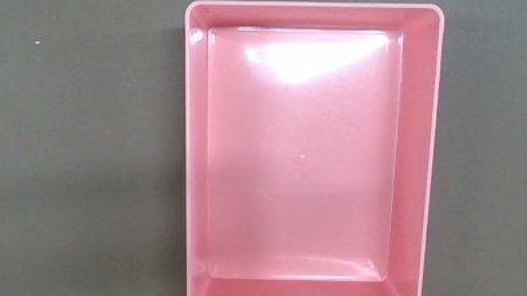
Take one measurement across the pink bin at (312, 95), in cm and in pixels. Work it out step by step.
Physical span ≈ 24.5 cm
Edge pixels: (187, 160), (429, 165)
Span in the image = √((429 − 187)² + (165 − 160)²) = 242 px
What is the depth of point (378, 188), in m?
0.607
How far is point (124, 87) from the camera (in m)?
0.590
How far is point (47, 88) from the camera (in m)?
0.593
